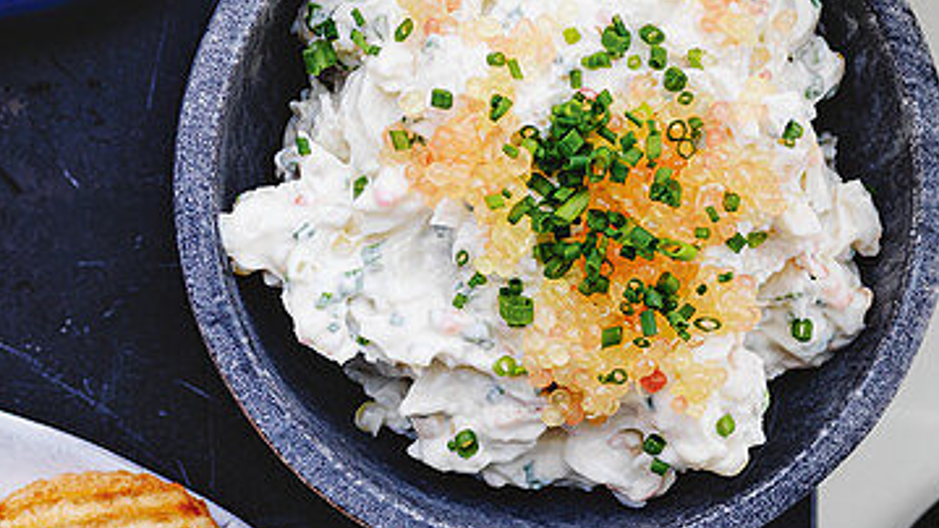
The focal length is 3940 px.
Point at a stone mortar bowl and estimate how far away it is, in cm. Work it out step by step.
Position in the image: (328, 398)
Edges: (192, 82), (927, 317)
Apparent size = √((927 − 192)² + (317 − 82)²) = 772 px
Physical size ≈ 11.1 cm
Distance from the camera = focal length × physical size ÷ apparent size = 3940 × 11.1 ÷ 772 = 56.7 cm
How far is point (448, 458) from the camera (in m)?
0.567
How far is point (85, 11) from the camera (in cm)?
61.5
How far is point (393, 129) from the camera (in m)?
0.558
